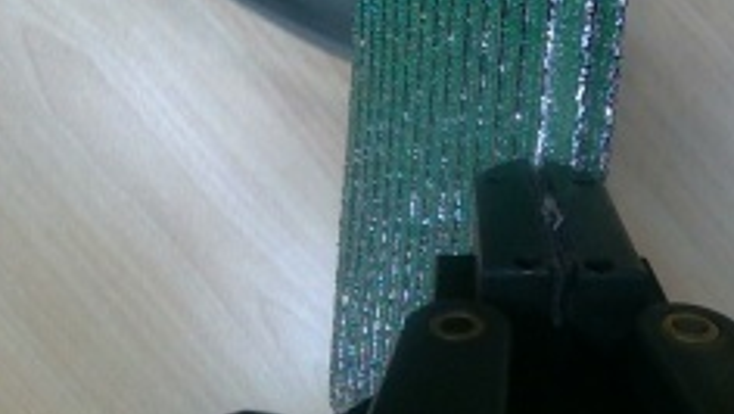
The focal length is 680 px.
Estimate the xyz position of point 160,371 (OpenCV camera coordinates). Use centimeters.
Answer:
(-7.3, 6.0, 25.9)

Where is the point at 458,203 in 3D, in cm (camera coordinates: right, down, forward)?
(1.9, -0.1, 14.0)

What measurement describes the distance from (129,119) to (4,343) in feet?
0.310

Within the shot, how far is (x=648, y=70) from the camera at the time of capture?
22.2 cm

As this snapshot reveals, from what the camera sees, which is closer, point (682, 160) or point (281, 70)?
point (682, 160)

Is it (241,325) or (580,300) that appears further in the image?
(241,325)

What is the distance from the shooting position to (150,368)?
26.0cm

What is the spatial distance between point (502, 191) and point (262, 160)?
0.155 m

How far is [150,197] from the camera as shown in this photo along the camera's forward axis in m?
0.255

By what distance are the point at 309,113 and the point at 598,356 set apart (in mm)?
180

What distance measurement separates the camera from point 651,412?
6.6cm

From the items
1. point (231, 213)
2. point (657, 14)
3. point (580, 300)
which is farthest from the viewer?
point (231, 213)

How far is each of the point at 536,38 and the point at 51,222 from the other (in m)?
0.208

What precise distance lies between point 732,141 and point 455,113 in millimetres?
135

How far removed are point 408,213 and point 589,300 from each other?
8.7 cm

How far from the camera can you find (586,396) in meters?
0.078

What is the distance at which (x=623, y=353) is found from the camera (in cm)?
7.5

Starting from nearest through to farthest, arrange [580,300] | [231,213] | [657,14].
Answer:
[580,300] → [657,14] → [231,213]

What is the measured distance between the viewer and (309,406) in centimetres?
25.1

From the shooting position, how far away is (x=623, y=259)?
3.09 inches

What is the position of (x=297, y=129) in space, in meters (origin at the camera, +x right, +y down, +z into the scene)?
(-0.024, -0.028, 0.244)

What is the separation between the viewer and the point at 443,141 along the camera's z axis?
0.476ft

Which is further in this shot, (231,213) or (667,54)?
(231,213)
